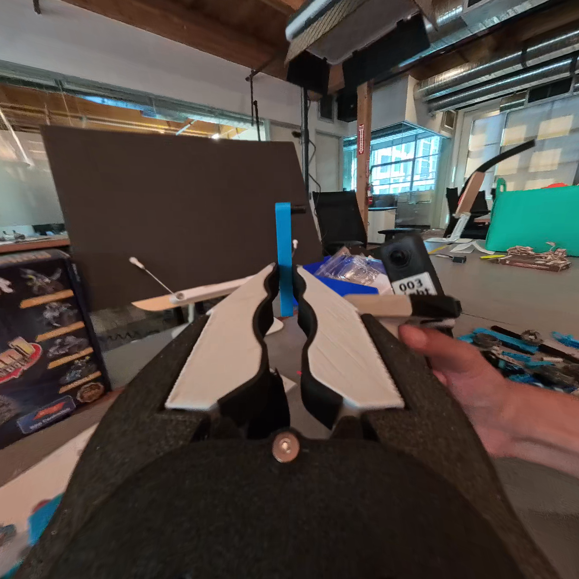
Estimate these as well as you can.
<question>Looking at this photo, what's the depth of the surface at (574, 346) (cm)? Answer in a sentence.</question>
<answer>The surface at (574, 346) lies at roughly 39.8 centimeters from the camera.</answer>
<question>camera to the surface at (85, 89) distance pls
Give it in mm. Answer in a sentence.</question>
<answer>Looking through the camera, the surface at (85, 89) is about 2863 millimeters away.</answer>
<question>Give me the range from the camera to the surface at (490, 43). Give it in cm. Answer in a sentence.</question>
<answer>From where the picture was taken, the surface at (490, 43) is about 374.1 centimeters away.</answer>
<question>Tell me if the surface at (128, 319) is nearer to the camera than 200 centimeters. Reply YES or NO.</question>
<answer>NO</answer>
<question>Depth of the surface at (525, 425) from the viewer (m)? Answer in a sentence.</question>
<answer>The camera is separated from the surface at (525, 425) by 0.186 meters.</answer>
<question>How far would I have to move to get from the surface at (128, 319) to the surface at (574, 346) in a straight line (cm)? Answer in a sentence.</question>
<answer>The actual distance between the surface at (128, 319) and the surface at (574, 346) is close to 289.5 centimeters.</answer>
